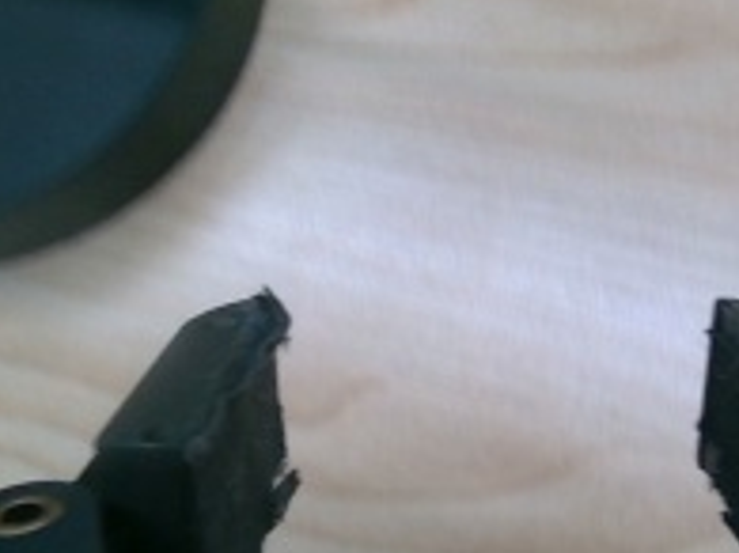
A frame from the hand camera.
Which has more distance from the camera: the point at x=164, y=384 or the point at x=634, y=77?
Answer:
The point at x=634, y=77.
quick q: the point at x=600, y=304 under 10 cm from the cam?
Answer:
No.
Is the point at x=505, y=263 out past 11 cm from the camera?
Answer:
Yes.
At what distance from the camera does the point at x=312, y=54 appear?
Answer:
20.2 cm.
